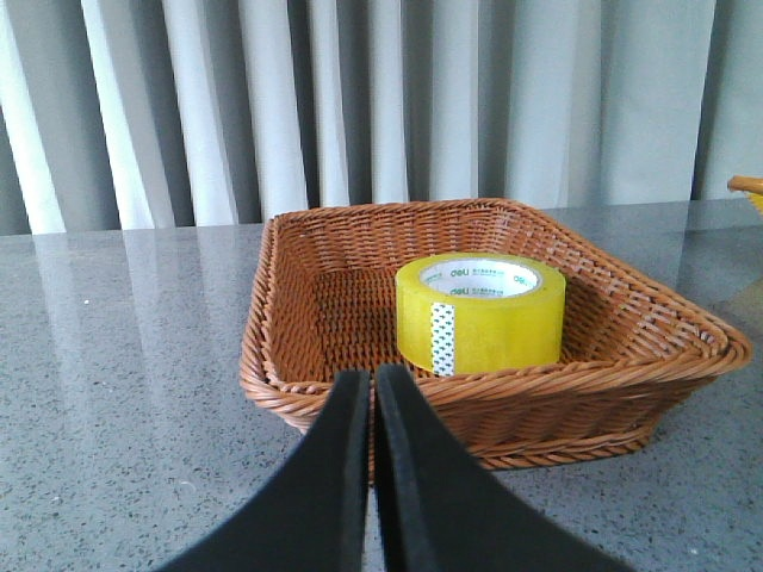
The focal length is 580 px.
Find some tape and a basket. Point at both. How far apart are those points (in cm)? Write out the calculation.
Tape: at (478, 312), depth ≈ 33.6 cm
Basket: at (639, 346), depth ≈ 34.0 cm
Gap across the image ≈ 9.5 cm
Depth gap = 34.0 − 33.6 = 0.4 cm
Straight-line distance = √(gap across the image² + depth gap²) = √(9.5² + 0.4²) = 9.5 cm
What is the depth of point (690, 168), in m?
0.776
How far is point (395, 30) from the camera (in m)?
0.690
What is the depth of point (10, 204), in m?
0.751
